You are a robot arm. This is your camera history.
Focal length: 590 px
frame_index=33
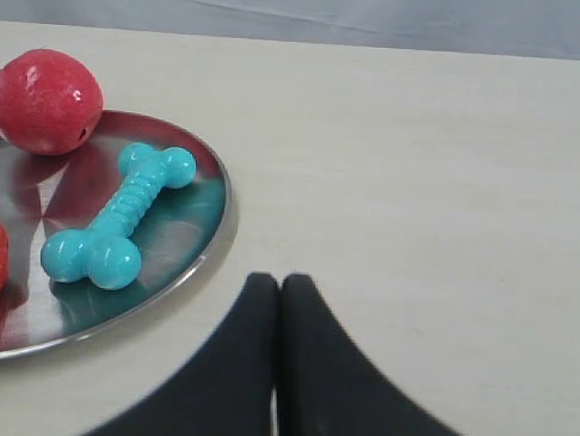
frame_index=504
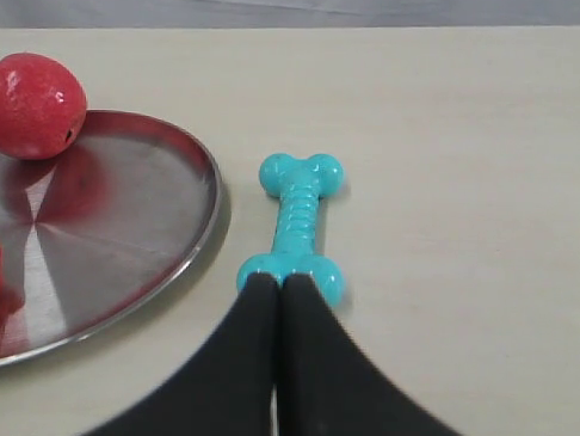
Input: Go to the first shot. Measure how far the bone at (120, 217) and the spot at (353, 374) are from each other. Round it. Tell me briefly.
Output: 32cm or so.
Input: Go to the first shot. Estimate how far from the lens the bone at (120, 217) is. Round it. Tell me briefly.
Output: Looks like 38cm.
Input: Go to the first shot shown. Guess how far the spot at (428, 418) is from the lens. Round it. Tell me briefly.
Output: Roughly 7cm.
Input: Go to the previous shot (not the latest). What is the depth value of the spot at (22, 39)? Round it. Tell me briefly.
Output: I'd estimate 67cm.
